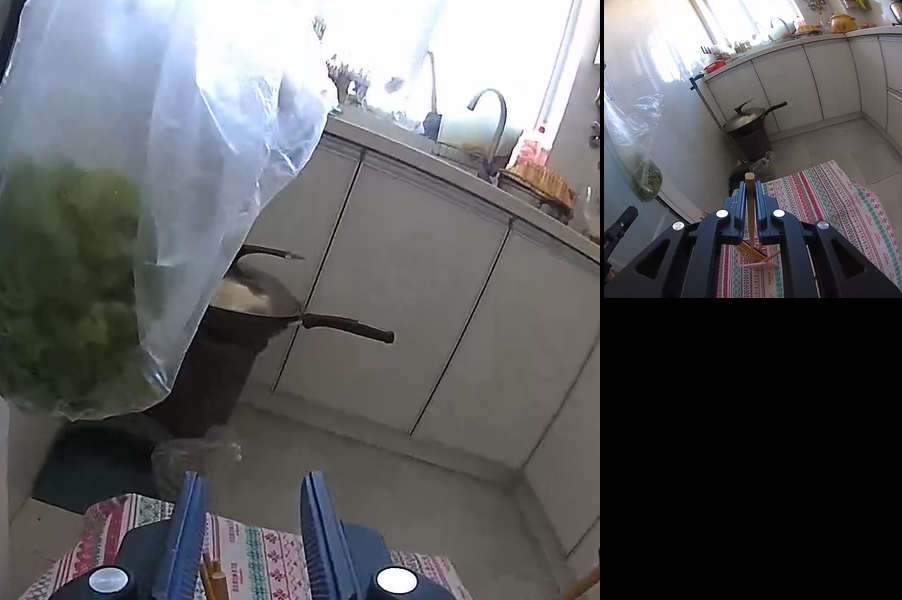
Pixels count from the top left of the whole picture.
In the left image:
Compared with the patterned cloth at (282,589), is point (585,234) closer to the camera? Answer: no
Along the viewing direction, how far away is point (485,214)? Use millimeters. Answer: 1141 mm
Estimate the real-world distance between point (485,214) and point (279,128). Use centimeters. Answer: 102.8 cm
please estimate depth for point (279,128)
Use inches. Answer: 9.1 in
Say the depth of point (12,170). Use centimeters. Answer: 15.9 cm
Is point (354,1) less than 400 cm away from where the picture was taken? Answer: yes
